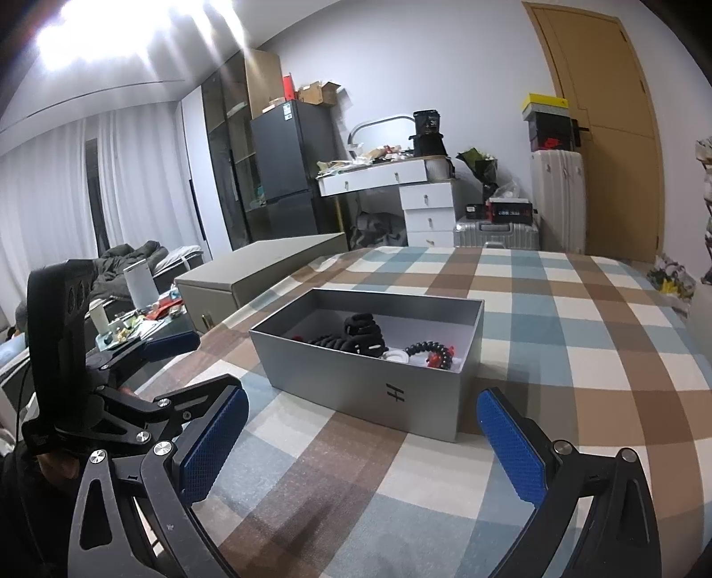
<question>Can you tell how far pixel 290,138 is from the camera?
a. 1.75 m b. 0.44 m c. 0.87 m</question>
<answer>a.</answer>
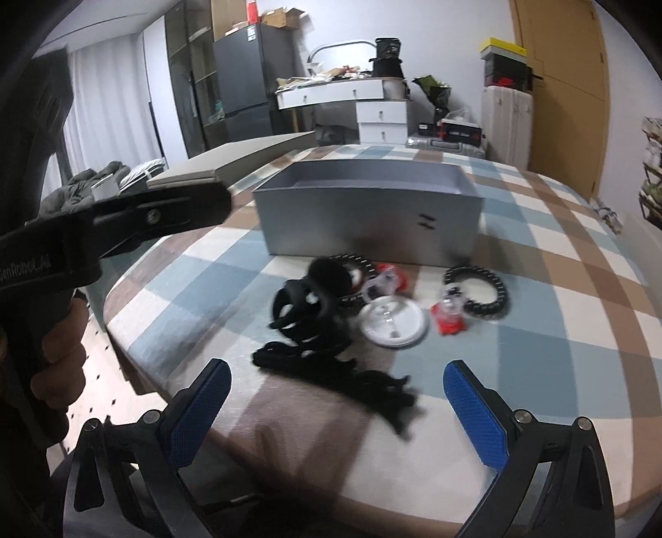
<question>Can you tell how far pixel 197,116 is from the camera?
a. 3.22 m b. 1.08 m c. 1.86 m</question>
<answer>c.</answer>
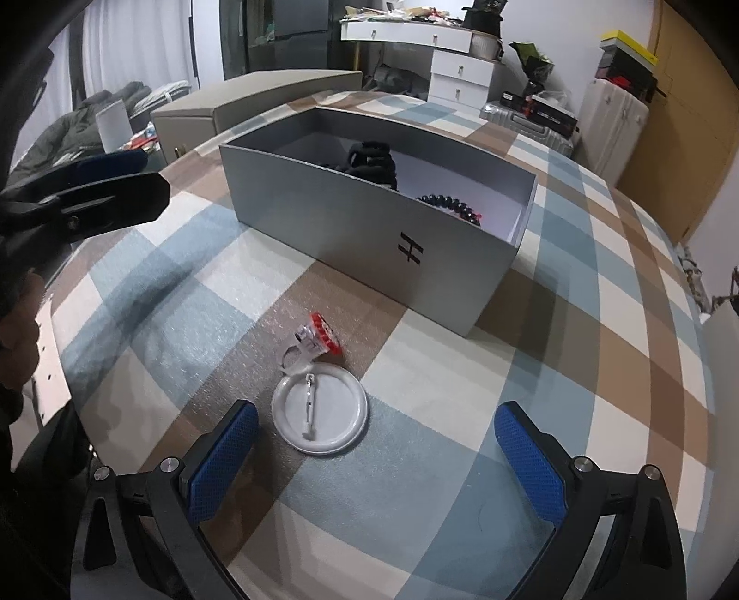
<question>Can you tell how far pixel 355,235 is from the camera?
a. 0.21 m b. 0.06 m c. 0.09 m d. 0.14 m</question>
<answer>d.</answer>
